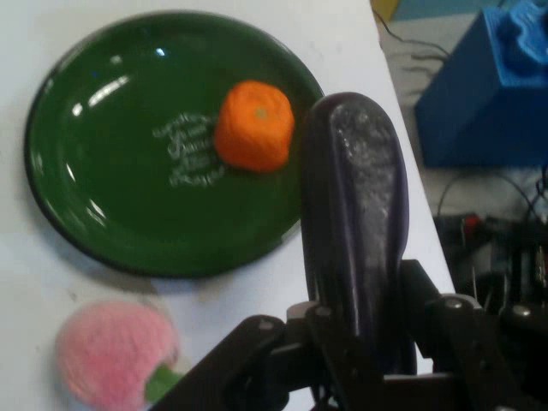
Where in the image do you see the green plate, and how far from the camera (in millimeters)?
[104, 163], 383 millimeters

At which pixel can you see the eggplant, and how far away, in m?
[353,218], 0.177 m

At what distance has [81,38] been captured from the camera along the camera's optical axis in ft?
1.411

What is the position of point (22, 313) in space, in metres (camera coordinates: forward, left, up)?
(0.350, 0.169, -0.073)

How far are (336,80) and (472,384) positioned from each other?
0.384 metres

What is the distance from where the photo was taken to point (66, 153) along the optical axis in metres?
0.371

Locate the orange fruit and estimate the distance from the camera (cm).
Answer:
(254, 126), 35.7 cm

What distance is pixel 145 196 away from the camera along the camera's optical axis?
1.245 feet

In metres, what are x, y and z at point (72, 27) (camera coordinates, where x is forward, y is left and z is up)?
(0.433, 0.167, 0.147)

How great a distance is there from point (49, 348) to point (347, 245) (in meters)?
0.256

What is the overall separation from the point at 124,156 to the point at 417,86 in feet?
3.501

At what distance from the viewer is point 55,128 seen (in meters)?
0.369

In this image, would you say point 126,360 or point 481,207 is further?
point 481,207

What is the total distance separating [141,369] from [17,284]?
12.3 centimetres

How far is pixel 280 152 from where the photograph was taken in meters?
0.372

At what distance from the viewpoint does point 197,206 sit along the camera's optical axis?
38.4cm

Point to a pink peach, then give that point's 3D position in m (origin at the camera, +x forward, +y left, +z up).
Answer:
(112, 349), at (0.296, 0.092, -0.082)

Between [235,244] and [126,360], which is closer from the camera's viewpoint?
[126,360]

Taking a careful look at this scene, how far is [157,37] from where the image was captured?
1.352 feet

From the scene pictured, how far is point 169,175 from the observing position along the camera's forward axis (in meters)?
0.390
